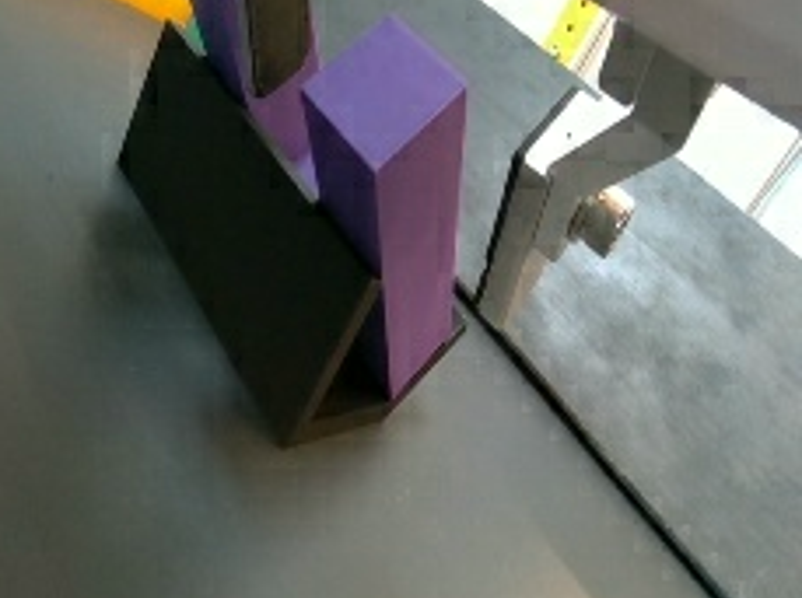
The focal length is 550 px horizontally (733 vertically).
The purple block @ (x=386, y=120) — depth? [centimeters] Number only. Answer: 13.1
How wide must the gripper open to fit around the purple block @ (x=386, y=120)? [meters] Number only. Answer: 0.036
